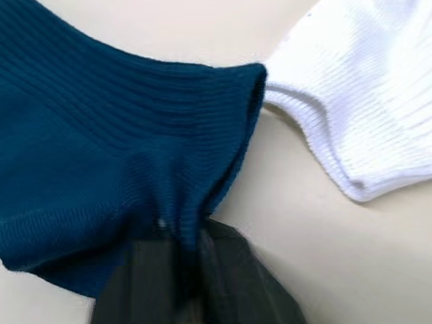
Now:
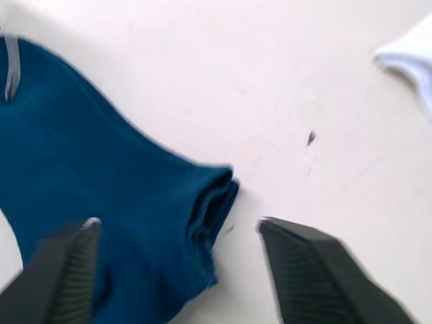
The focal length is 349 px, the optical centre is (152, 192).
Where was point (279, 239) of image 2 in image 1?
on the gripper
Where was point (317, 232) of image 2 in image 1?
on the gripper
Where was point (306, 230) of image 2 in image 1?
on the gripper
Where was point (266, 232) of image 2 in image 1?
on the gripper
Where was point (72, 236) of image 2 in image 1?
on the gripper
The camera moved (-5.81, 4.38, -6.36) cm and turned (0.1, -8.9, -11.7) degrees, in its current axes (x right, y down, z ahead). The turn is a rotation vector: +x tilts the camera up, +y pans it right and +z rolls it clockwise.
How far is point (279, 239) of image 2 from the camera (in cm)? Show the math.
Same point in image 1: it moves with the camera, so can't triangulate
Estimated depth ~ 9.2 cm
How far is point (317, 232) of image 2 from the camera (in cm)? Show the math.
Same point in image 1: it moves with the camera, so can't triangulate
Estimated depth ~ 8.7 cm
